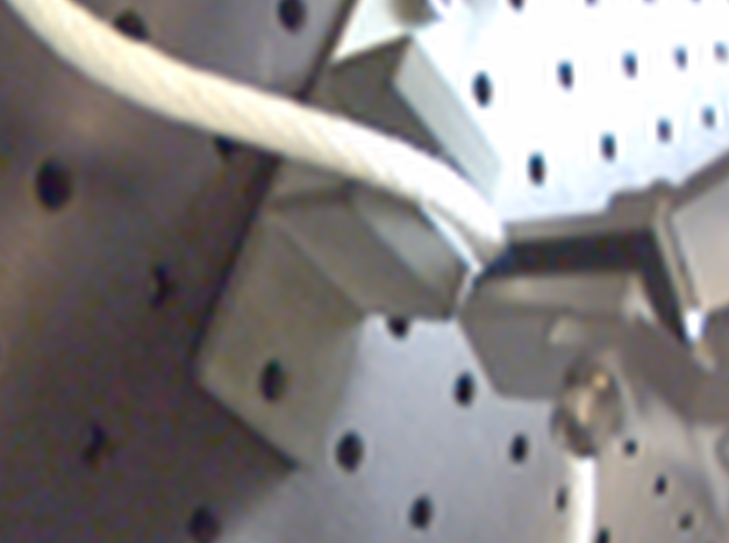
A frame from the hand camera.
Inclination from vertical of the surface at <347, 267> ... 2 deg
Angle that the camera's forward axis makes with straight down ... 38 deg
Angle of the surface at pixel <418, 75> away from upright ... 90 deg
